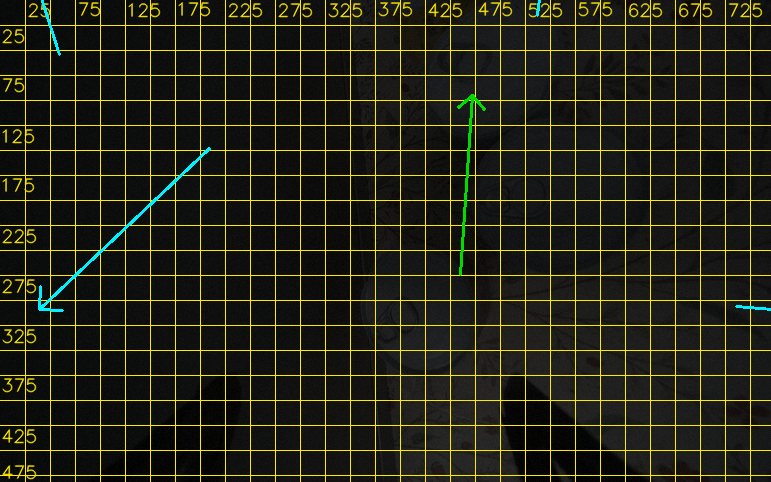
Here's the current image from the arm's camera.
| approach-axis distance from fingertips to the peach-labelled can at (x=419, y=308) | 6.8 cm |
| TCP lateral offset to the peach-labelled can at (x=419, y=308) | right by 3.1 cm |
